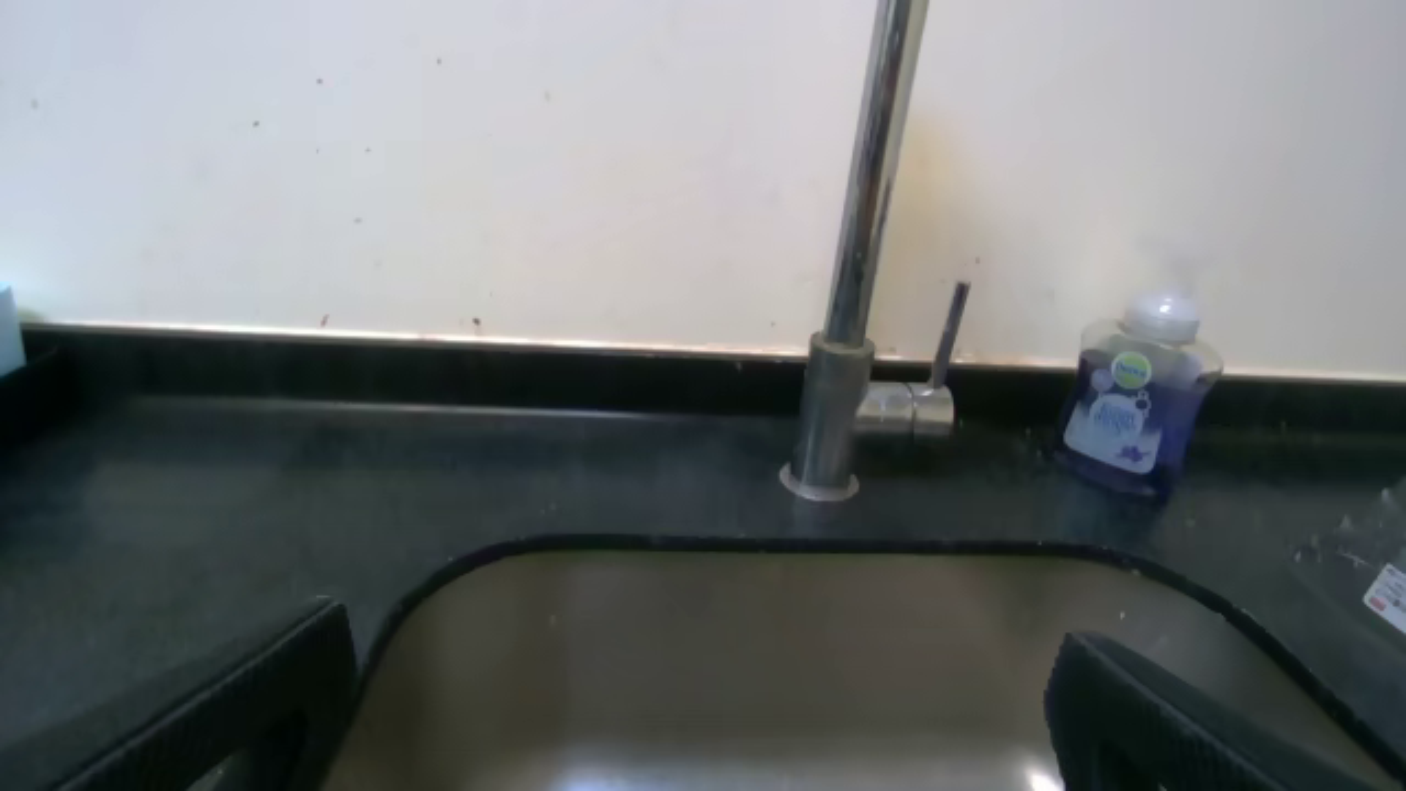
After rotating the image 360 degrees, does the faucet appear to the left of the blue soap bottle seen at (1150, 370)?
yes

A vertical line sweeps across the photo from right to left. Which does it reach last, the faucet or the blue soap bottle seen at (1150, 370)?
the faucet

